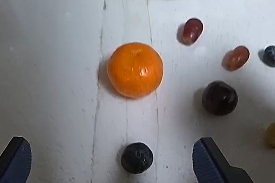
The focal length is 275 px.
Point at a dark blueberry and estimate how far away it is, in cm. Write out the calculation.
Position in the image: (136, 157)
Edge pixels: (122, 166), (150, 149)
Size in the image = sqrt((150 - 122)^2 + (166 - 149)^2) = 33 px
Physical size: about 2.3 cm
Depth = focal length * physical size / size in the image = 275 * 2.3 / 33 = 19.2 cm
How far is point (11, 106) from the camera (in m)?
0.225
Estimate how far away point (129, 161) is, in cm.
17.9
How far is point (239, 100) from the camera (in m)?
0.219
